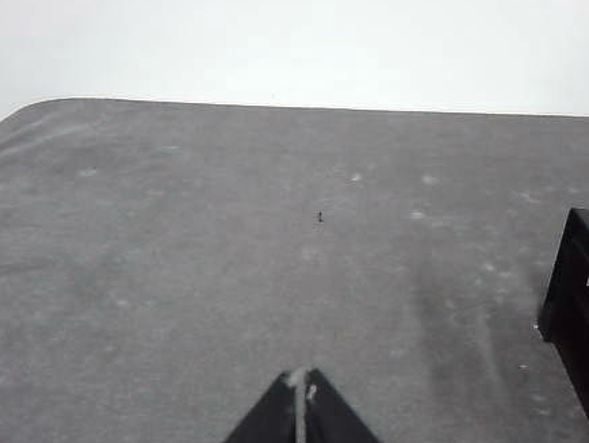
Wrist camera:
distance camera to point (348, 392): 31 centimeters
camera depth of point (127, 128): 67 centimeters
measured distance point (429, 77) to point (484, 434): 50 centimeters
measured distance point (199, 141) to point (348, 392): 39 centimeters
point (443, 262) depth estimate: 42 centimeters
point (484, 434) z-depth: 28 centimeters
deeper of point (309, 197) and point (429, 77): Point (429, 77)
